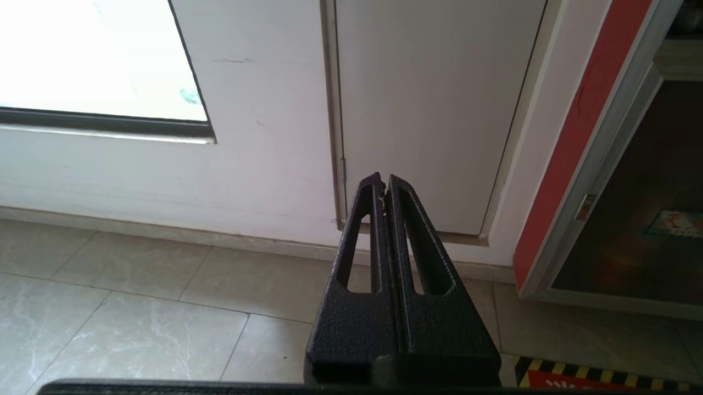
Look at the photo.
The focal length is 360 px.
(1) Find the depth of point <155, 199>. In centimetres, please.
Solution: 144.4
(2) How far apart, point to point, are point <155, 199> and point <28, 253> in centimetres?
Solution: 65.6
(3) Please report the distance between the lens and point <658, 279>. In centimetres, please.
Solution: 101.2
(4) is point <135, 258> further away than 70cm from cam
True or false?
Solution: true
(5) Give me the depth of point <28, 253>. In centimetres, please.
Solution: 154.4
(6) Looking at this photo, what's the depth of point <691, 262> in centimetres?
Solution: 95.1
